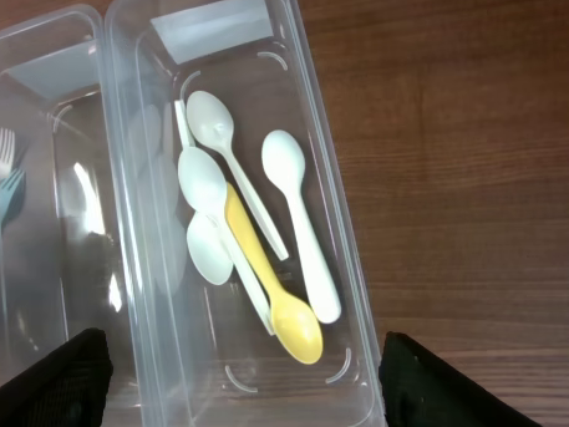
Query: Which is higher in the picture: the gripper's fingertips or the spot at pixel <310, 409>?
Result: the gripper's fingertips
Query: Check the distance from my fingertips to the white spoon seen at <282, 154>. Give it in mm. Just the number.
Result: 240
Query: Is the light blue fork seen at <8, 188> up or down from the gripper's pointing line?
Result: down
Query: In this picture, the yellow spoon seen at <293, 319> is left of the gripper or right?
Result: right
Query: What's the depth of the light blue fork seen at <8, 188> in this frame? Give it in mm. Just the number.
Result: 399
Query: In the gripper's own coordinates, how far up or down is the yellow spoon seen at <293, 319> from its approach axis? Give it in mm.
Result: 134 down
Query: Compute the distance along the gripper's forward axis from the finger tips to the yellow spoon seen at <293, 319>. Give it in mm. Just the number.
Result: 166
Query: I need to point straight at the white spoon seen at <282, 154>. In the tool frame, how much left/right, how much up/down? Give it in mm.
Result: 28 to the right; 29 down
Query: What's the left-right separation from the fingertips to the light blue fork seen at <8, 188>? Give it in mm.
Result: 237 to the left
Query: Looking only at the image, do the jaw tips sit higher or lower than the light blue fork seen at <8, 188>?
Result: lower
